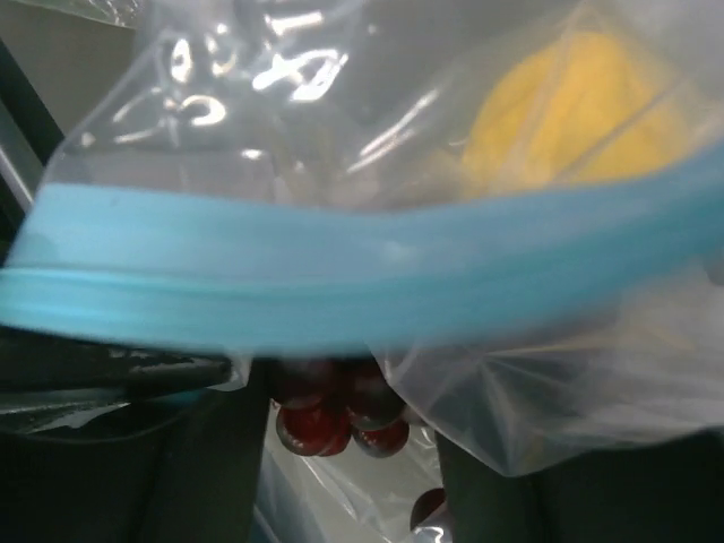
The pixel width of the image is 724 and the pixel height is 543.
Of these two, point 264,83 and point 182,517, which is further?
point 264,83

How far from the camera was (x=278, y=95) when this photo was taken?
0.657 ft

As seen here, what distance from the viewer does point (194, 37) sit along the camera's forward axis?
0.674 feet

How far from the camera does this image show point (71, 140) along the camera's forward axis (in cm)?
23.3

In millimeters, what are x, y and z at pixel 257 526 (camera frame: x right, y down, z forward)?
(-52, 125, 218)

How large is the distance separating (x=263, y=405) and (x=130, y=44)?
0.668 ft

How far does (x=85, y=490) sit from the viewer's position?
1.96 inches

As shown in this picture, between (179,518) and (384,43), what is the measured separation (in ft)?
0.598

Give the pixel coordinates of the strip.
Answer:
[339, 272]

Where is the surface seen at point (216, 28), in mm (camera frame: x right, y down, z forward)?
(-67, -114, 203)

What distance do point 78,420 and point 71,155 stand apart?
0.211 meters

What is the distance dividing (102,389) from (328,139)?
15.4cm

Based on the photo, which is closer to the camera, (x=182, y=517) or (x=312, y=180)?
(x=182, y=517)

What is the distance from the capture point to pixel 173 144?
0.713ft

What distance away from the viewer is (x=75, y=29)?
0.762ft

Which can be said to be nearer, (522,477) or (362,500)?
(522,477)

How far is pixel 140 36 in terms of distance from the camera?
0.214 m

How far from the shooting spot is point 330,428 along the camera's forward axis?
0.379 ft
